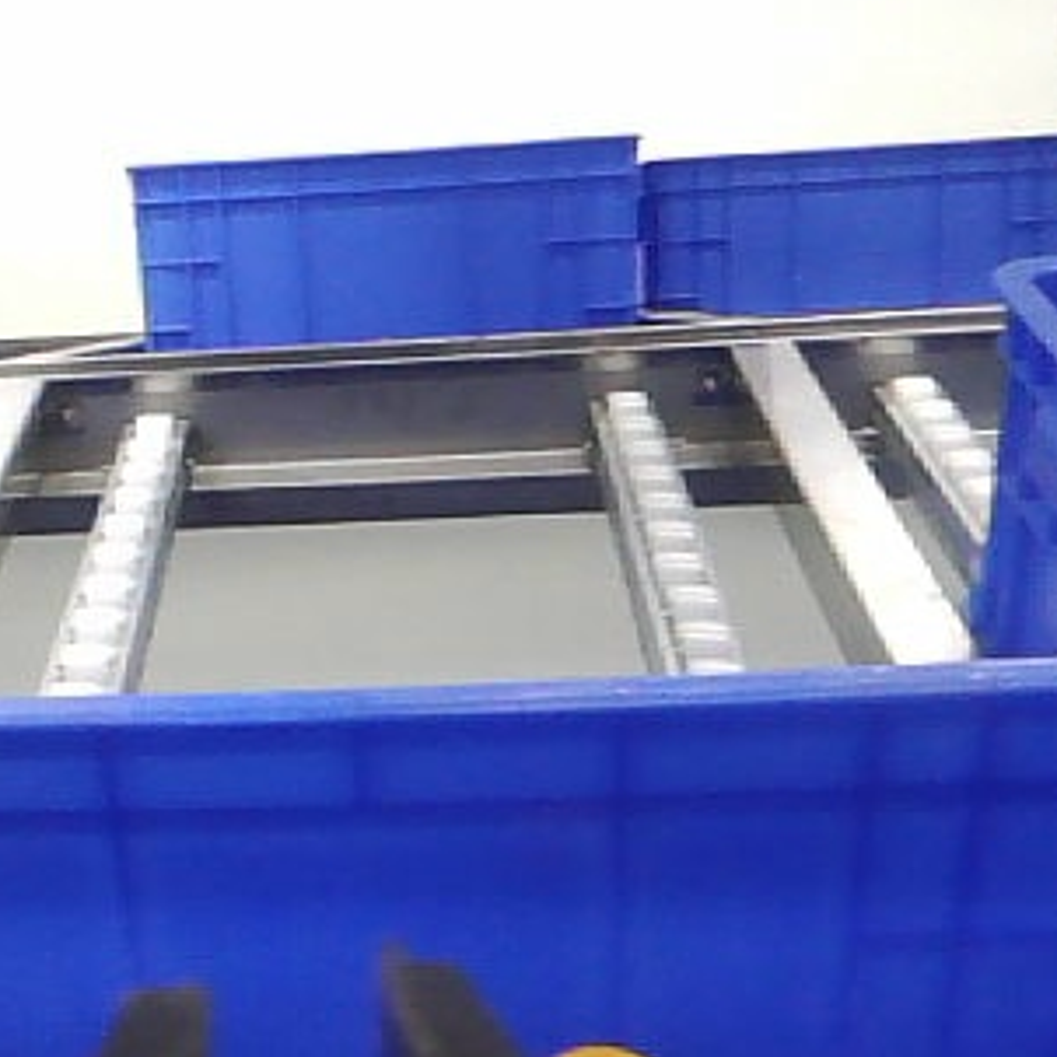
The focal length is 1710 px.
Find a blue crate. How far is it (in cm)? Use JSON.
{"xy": [453, 236], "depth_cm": 139.1}
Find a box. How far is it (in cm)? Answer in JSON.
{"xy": [866, 225], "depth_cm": 162.6}
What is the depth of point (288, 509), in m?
1.084
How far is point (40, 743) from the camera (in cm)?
46.0
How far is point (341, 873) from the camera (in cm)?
47.3
